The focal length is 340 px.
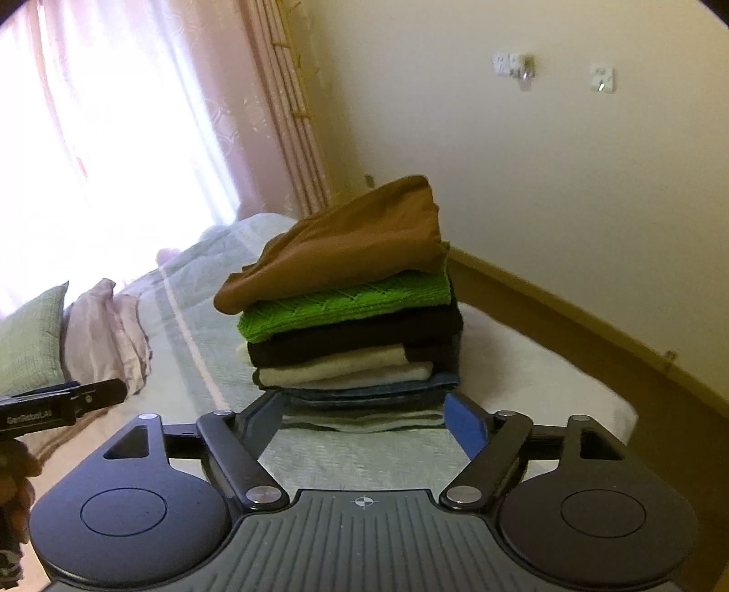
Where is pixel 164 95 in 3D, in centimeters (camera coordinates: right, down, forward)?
(-95.6, -107.2, 121.1)

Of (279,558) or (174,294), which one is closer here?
(279,558)

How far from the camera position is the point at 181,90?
4.084 ft

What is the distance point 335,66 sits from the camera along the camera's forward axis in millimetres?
1628

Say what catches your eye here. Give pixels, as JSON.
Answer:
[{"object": "green pillow", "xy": [28, 337]}]

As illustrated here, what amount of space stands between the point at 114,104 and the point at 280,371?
163.3 cm

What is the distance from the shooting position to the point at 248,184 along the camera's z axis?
1654mm

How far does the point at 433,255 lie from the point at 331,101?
5.933ft

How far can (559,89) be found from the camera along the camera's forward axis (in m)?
0.86

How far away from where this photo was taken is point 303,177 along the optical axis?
1.79 metres

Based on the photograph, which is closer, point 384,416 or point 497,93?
point 384,416

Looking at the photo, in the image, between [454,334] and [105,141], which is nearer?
[454,334]

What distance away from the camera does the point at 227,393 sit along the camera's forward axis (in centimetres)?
71.3

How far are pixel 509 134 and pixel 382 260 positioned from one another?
1161 mm

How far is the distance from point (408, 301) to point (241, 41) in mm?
1734

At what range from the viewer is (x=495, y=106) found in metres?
1.13

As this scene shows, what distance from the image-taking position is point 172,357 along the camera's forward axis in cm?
81.9

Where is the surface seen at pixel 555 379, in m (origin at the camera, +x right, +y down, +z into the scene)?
(0.375, 0.123, 0.565)
